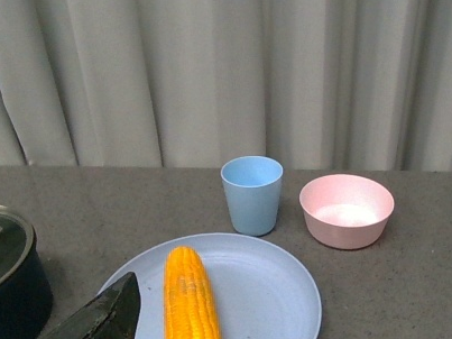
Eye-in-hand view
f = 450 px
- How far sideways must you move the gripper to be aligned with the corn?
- 3.1 inches to the left
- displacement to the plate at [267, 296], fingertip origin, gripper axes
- 0.7 inches to the left / 10.7 inches down / 10.8 inches forward
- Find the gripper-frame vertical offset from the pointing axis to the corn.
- 9.0 inches down
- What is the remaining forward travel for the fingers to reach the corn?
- 7.3 inches
